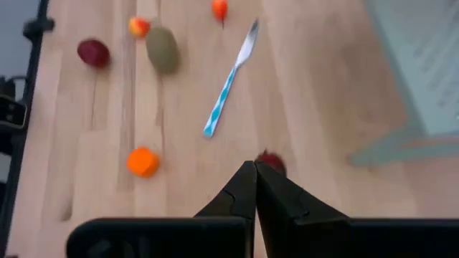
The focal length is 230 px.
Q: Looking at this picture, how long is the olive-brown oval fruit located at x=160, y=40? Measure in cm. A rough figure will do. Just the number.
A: 7
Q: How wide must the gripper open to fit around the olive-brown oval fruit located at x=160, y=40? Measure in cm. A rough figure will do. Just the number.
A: 5
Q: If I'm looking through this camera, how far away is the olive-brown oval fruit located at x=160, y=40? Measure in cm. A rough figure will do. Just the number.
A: 35
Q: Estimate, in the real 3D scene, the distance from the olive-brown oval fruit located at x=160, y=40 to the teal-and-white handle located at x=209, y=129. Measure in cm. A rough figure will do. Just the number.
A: 16
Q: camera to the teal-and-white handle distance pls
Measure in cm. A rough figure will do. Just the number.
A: 34
